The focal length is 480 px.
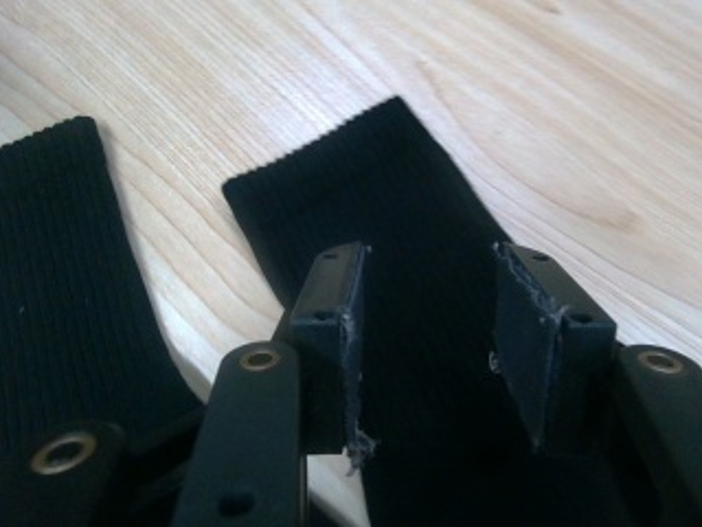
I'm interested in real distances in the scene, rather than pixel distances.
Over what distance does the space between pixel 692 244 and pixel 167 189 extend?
0.177m

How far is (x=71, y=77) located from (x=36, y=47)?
0.023 metres

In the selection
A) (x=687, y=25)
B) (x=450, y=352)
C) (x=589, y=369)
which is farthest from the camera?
(x=687, y=25)

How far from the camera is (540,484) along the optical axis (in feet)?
0.366

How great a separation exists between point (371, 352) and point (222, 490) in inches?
3.32

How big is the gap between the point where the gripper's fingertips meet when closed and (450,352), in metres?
0.027

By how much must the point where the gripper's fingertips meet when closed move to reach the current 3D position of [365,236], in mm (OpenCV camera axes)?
(-12, -17, 42)

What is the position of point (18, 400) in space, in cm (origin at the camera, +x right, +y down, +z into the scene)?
(-9.5, 3.9, 14.2)

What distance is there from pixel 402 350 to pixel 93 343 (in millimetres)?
93

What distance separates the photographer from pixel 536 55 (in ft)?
0.583

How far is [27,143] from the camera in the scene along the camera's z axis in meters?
0.172

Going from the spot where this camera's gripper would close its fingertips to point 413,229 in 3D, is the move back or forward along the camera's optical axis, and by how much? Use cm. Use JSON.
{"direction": "forward", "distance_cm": 4.1}

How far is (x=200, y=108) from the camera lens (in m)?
0.179

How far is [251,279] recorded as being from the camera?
15.5 cm

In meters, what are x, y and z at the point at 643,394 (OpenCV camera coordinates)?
(0.039, 0.018, 0.061)

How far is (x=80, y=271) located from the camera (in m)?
0.155

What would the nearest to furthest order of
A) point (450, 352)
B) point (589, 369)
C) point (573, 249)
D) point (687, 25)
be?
1. point (589, 369)
2. point (450, 352)
3. point (573, 249)
4. point (687, 25)

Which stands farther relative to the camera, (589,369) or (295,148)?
(295,148)

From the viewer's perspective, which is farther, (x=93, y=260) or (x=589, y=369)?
(x=93, y=260)

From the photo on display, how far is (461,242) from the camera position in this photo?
14.9cm

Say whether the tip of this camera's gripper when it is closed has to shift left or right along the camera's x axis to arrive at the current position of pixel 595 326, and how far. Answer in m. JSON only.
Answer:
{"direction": "right", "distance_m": 0.021}

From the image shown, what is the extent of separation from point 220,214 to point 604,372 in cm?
12.9

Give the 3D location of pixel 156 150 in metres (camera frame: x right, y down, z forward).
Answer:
(-0.069, -0.040, 0.174)

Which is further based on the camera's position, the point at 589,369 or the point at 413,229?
the point at 413,229

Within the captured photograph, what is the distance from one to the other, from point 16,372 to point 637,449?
16.1 centimetres

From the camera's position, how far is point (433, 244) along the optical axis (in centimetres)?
14.9

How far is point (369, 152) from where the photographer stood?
16.6cm
